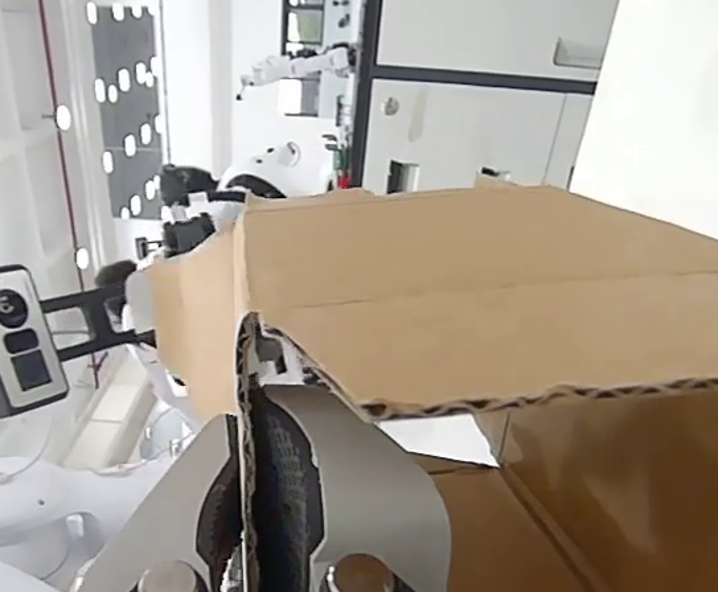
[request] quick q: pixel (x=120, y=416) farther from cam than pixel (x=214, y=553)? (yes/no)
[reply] Yes
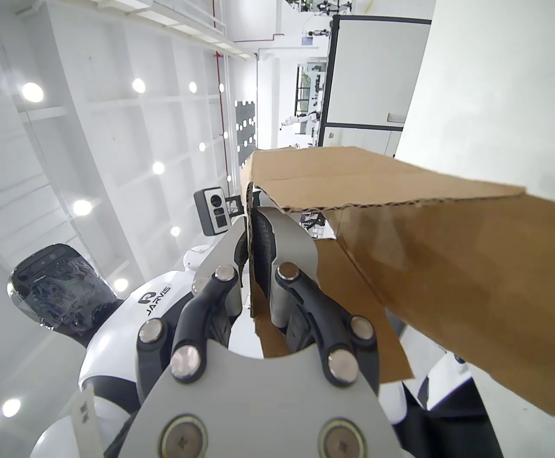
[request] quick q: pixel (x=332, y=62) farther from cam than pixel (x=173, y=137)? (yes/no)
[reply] No
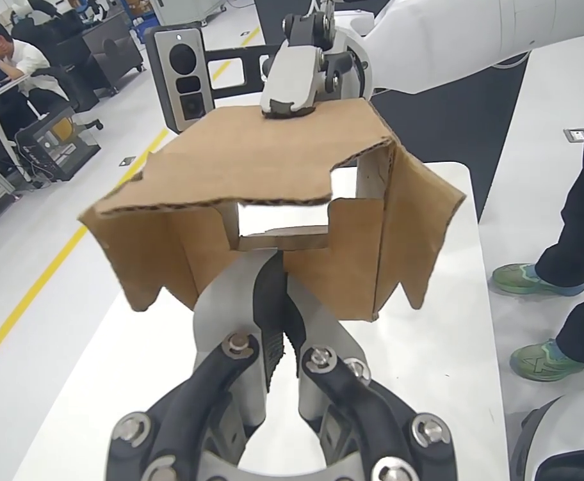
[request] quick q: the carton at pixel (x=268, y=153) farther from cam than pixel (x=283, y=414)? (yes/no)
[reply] No
